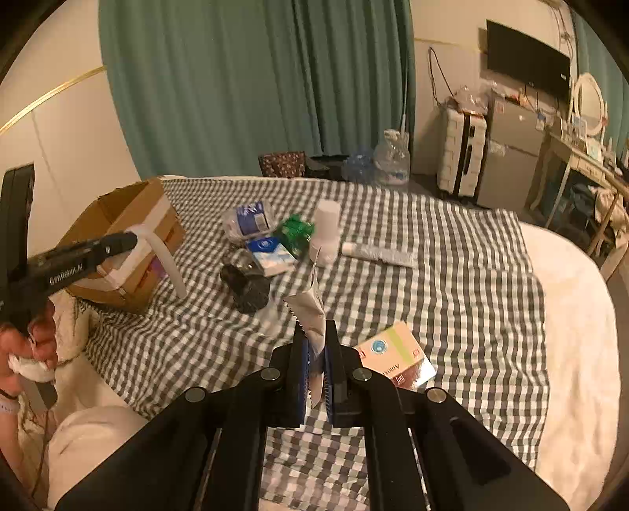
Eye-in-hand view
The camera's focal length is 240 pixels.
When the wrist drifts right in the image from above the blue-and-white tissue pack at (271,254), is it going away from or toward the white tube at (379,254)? toward
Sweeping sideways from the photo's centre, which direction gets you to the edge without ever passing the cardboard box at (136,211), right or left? right
